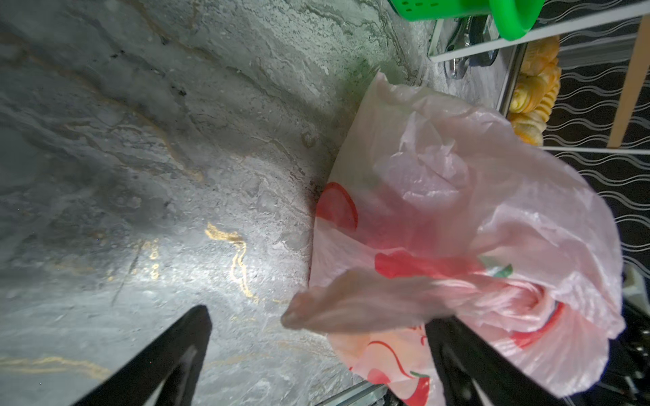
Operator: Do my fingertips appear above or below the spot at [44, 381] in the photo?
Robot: Above.
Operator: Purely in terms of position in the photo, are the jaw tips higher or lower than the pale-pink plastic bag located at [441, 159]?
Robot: Lower.
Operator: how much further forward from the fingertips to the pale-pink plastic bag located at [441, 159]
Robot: About 0.072 m.
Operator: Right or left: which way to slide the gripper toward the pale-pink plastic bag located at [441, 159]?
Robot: Right.
